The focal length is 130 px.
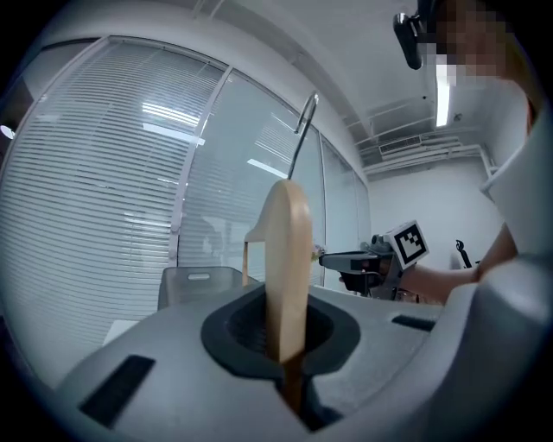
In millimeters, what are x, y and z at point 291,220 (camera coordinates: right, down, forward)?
(8, 2, 68)

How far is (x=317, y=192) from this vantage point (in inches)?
43.74

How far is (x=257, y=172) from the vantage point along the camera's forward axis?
0.712 m

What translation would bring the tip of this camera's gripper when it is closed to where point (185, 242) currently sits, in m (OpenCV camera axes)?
(-0.367, 0.045, 0.340)

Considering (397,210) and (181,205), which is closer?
(181,205)

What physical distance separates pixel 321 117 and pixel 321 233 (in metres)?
1.537

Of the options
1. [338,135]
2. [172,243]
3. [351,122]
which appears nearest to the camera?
[172,243]

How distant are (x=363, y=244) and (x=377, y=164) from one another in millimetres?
1892

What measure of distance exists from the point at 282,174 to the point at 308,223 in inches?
32.57

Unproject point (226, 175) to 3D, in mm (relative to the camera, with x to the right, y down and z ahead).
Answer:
(-239, -203, 594)

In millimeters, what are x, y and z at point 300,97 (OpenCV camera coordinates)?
(271, -1354, 1139)

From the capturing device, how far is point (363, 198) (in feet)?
7.561

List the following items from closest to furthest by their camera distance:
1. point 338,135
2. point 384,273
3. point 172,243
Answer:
1. point 384,273
2. point 172,243
3. point 338,135

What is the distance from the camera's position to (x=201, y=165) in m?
0.515

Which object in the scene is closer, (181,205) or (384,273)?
(384,273)

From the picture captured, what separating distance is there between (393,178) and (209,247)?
3.831 metres

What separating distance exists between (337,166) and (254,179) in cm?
133.1

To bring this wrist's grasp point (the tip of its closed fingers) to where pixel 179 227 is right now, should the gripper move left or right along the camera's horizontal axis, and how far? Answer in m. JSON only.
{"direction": "left", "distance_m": 0.379}

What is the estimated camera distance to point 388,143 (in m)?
1.933

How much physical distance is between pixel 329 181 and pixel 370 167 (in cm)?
216.2

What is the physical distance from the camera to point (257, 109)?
76.2 cm

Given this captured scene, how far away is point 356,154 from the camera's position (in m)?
2.360

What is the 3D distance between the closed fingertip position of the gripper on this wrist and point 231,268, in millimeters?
446

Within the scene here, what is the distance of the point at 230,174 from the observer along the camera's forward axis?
0.606 m

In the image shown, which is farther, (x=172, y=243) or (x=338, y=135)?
(x=338, y=135)

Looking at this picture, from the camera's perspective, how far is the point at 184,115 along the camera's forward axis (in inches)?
18.06

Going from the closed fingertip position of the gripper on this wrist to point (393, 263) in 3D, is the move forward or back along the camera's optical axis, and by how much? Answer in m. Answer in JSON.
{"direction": "forward", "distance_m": 0.058}
